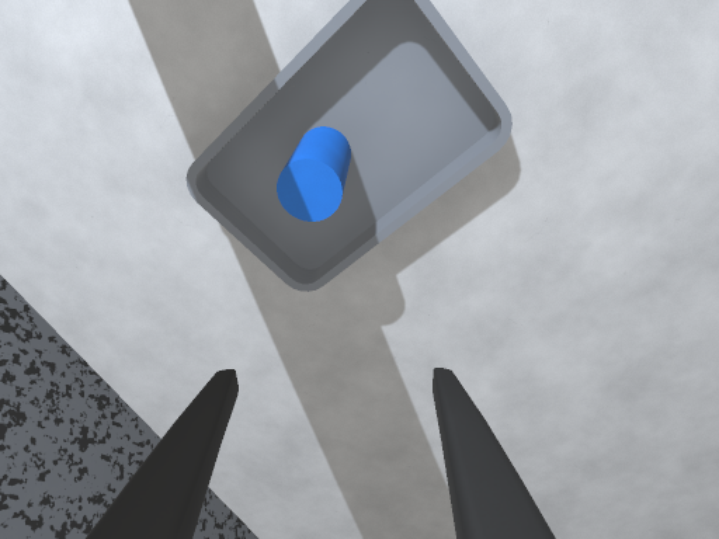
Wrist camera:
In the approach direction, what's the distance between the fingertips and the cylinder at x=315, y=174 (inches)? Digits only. 6.5
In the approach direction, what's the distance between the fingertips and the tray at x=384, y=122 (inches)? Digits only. 9.5
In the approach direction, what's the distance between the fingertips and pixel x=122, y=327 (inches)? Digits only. 9.9
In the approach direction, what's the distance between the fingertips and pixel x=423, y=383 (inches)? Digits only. 9.5
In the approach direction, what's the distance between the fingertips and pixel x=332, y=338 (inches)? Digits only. 9.6
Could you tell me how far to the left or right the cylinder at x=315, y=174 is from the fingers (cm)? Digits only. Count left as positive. +2.1
